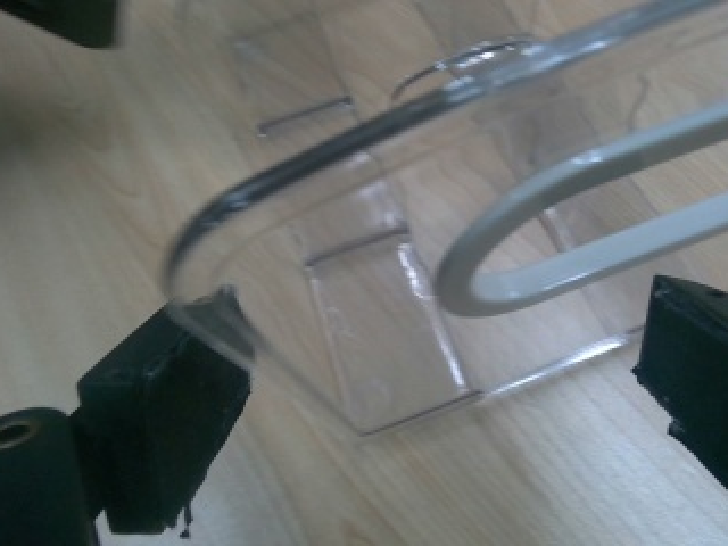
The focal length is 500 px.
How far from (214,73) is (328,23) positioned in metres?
0.069

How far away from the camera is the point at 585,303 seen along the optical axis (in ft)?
0.597

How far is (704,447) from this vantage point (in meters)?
0.071

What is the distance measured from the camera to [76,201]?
253mm

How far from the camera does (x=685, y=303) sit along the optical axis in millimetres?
79

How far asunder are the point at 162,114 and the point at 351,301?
155 millimetres

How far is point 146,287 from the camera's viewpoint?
0.222 meters

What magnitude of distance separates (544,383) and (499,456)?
0.100ft

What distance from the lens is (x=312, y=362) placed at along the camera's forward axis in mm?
193

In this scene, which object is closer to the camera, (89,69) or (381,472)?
(381,472)

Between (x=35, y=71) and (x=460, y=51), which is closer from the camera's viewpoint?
(x=460, y=51)

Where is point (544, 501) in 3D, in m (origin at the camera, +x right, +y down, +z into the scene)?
(0.059, 0.075, 0.157)

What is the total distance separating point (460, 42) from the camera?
0.256 meters

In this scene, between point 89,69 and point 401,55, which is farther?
point 89,69

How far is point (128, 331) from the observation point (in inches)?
8.41

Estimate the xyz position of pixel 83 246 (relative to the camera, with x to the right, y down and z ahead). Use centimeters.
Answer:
(-13.0, -1.2, 23.9)
